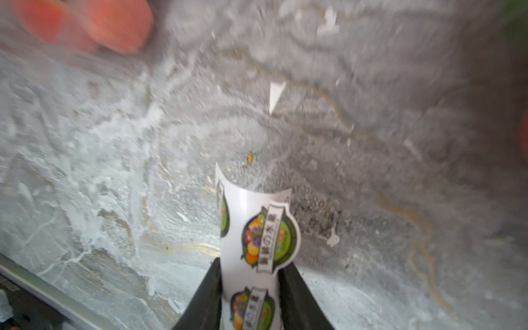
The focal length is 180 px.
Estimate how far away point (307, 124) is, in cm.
11.7
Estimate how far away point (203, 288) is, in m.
0.075
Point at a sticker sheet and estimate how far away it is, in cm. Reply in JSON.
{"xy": [259, 227], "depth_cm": 7.2}
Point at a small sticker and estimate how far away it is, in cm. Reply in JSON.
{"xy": [252, 303], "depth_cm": 7.5}
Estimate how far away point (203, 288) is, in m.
0.075
